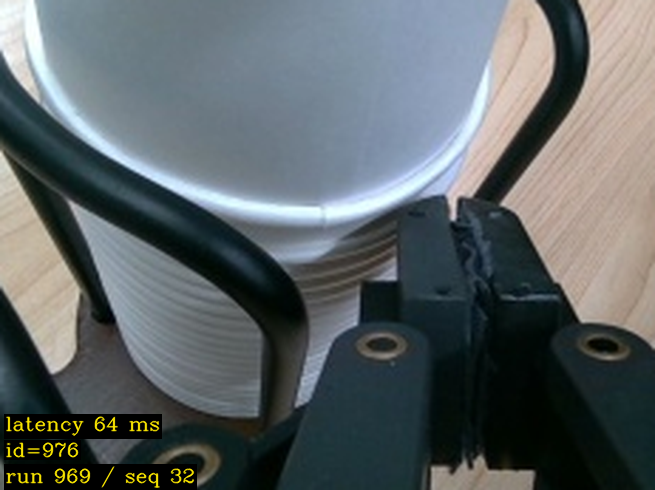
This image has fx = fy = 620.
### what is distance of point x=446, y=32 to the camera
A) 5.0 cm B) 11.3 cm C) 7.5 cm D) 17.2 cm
C

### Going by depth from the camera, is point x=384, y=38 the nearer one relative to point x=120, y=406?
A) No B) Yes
B

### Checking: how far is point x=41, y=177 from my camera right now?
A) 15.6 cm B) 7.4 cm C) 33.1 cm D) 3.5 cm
B

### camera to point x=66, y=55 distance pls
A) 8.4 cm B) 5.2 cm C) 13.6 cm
A

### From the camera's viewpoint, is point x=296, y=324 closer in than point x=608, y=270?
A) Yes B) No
A

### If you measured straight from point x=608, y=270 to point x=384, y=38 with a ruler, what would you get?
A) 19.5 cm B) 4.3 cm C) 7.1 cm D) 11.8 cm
A

